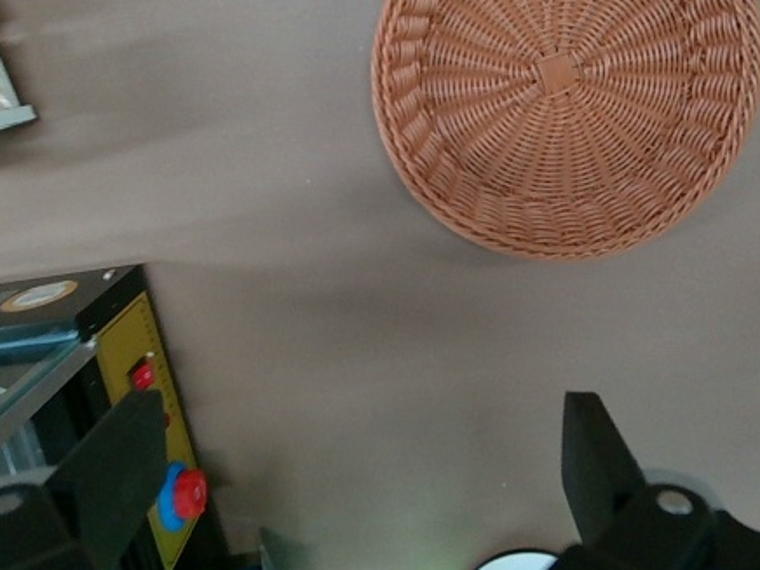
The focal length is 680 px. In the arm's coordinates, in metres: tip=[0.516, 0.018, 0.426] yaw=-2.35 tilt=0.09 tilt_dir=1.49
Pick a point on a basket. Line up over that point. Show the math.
Basket: pixel (569, 63)
Going straight down, the gripper lands at: (434, 140)
Offset right in the image ≈ 0.109 m
Offset up in the image ≈ 0.061 m
Image right, in the arm's axes = (cos(yaw), sin(yaw)) = (cos(-2.35), sin(-2.35)) = (-0.703, -0.711)
Image up, in the arm's axes = (-sin(yaw), cos(yaw)) = (0.711, -0.703)
Move = offset right × image right + offset up × image up = 0.109 × (-0.703, -0.711) + 0.061 × (0.711, -0.703) = (-0.033, -0.120) m
New position = tip + move = (0.516, 0.018) + (-0.033, -0.120) = (0.483, -0.102) m
Distance to move = √((-0.033)² + (-0.120)²) = 0.124 m
Lined up to begin with (within 0.02 m)? 0.124 ≥ 0.02, so no
